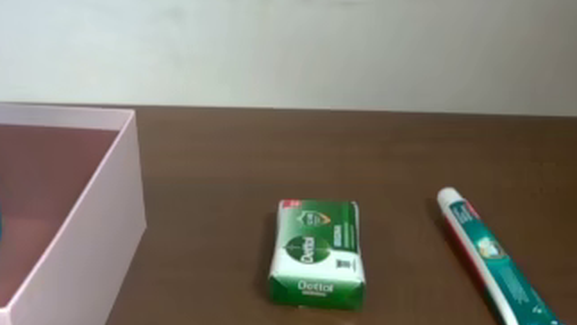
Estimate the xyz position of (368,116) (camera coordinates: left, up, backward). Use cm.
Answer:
(-8.5, 4.8, -61.9)

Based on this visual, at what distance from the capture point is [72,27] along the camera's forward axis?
1.923ft

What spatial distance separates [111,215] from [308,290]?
0.124m

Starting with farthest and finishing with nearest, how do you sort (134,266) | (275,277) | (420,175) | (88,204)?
(420,175)
(134,266)
(275,277)
(88,204)

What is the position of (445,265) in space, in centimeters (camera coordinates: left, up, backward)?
(-10.8, -7.1, -40.0)

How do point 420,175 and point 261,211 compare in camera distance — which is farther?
point 420,175

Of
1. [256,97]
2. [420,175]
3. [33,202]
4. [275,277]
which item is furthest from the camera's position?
[256,97]

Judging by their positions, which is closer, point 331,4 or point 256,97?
point 331,4

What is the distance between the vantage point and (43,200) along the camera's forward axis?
1.357ft

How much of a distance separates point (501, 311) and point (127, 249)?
9.29 inches

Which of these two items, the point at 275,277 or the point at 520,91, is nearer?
the point at 275,277

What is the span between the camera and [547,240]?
43.3cm

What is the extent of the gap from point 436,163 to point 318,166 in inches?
4.31

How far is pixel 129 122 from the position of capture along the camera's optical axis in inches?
14.36

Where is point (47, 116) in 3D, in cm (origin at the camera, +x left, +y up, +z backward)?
(16.0, 3.0, -37.8)

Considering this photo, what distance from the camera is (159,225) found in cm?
42.6

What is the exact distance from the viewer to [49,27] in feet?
1.921

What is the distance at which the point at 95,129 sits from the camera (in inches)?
14.96

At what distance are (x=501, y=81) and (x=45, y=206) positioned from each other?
0.467 m

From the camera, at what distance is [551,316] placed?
343 millimetres

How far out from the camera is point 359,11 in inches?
22.97

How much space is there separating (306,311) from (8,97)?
1.469ft

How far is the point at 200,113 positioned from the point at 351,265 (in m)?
0.311
